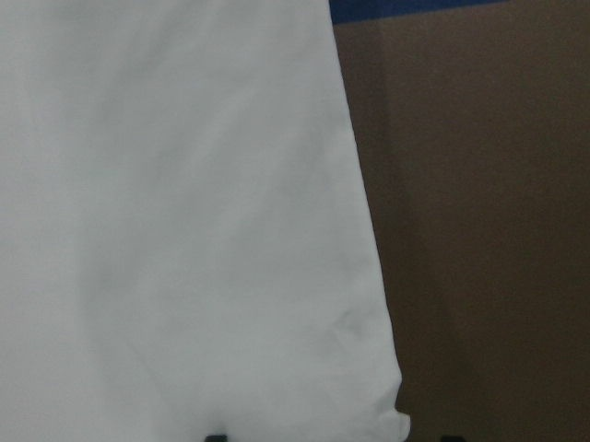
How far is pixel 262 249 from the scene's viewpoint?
16.8cm

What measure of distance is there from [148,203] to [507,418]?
0.163 metres

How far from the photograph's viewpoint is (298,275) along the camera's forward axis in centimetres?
16.7

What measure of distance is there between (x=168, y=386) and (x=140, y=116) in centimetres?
11.1

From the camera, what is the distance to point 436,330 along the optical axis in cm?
16.4

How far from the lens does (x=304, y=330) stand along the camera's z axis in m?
0.167

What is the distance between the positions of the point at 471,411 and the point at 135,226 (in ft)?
0.495

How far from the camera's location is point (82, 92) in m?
0.178

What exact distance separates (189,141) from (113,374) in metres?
0.102

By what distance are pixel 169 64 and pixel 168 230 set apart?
0.067 m

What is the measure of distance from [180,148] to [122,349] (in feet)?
0.285

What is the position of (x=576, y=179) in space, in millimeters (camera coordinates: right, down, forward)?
(103, -15, 156)

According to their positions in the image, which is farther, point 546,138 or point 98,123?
point 98,123

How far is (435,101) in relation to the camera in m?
0.161

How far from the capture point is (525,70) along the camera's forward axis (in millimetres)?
157

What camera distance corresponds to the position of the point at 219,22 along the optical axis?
0.170 meters

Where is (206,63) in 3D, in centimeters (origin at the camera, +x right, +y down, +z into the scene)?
(-3.6, -6.2, 17.1)

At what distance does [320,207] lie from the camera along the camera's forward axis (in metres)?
0.167

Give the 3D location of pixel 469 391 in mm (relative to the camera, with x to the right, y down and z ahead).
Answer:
(66, 66, 163)

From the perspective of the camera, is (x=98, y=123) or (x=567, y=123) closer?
(x=567, y=123)
